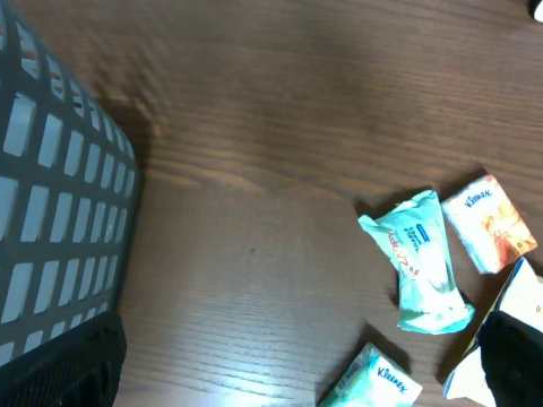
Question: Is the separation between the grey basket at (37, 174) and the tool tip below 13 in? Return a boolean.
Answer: true

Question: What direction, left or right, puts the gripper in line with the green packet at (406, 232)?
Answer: right

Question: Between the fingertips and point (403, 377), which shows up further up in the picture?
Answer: the fingertips

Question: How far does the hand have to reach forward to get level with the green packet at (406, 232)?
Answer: around 19.5 cm

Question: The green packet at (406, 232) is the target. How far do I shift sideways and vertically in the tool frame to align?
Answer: 8.9 cm right, then 8.4 cm down

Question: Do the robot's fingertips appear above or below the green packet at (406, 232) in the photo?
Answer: below

